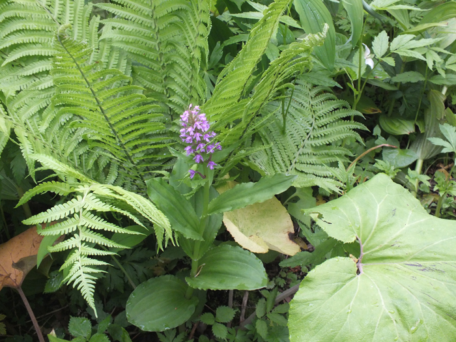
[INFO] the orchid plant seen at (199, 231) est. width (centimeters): 16
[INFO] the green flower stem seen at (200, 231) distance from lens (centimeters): 52
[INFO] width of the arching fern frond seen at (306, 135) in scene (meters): 0.15
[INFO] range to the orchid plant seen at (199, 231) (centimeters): 52
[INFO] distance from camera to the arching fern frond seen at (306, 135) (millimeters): 656
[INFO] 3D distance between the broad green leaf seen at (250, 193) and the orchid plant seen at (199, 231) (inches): 3
